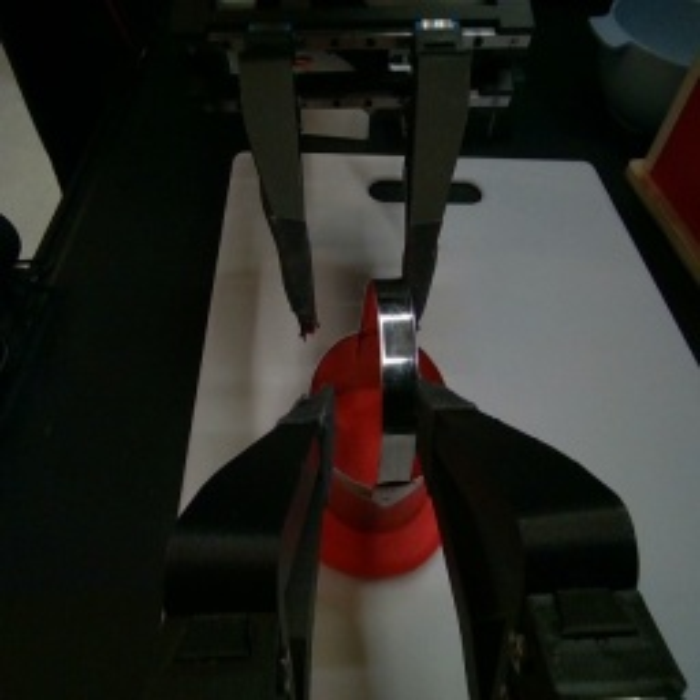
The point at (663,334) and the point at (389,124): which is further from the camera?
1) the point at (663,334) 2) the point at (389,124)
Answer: 2
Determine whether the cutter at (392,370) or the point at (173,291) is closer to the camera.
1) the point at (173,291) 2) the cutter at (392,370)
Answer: 2
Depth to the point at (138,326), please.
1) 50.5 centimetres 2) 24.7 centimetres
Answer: 2
